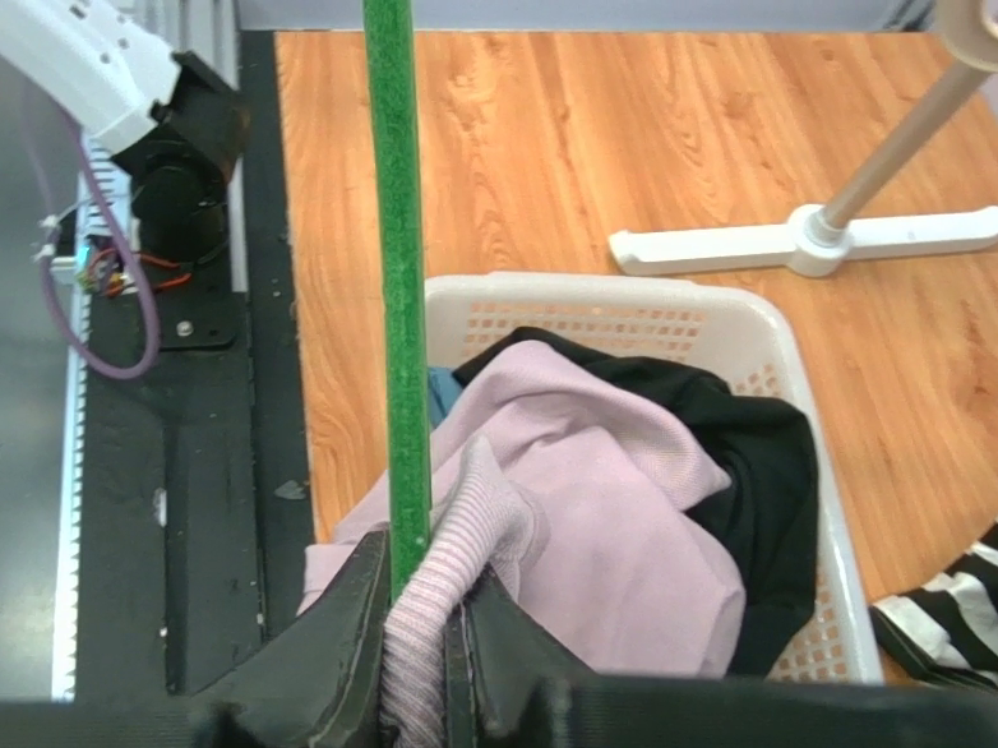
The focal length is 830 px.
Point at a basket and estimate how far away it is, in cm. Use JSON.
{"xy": [707, 327], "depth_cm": 56.3}
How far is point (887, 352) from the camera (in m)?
0.68
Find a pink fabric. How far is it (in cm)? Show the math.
Position in the image: (627, 585)
Endpoints: (471, 385), (733, 647)
Size in the image = sqrt((733 - 471)^2 + (647 - 385)^2) = 371 px
True size ≈ 18.7 cm
Depth = focal length * true size / size in the image = 830 * 18.7 / 371 = 41.8 cm
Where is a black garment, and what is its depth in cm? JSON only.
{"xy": [752, 429], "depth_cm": 50.3}
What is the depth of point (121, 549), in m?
0.54
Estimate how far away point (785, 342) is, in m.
0.54
